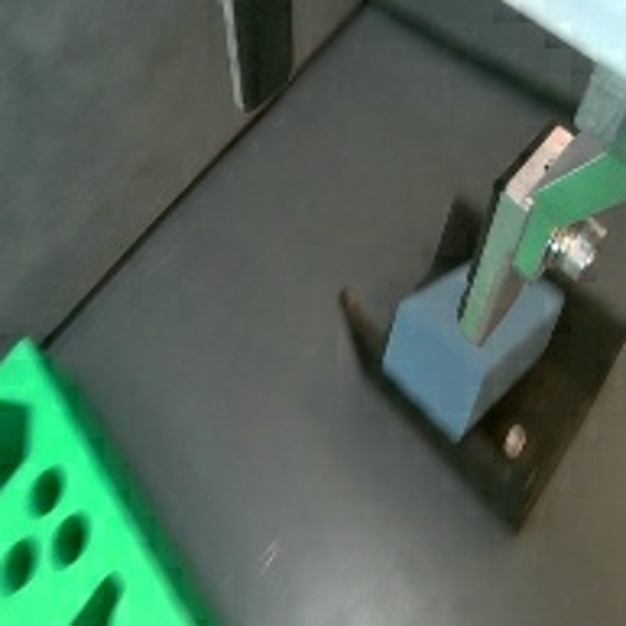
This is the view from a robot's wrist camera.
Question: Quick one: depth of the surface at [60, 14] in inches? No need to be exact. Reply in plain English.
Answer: Seen from the camera, the surface at [60, 14] lies at a depth of 16 in.

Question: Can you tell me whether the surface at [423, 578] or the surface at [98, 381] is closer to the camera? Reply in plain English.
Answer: Of the surface at [423, 578] and the surface at [98, 381], the one in front from the camera's view is the surface at [423, 578].

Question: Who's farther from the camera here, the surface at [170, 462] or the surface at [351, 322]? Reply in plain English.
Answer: Of the surface at [170, 462] and the surface at [351, 322], the one with the larger depth is the surface at [170, 462].

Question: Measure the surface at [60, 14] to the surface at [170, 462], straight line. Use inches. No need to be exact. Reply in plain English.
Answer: The real-world distance between the surface at [60, 14] and the surface at [170, 462] is approximately 11 in.

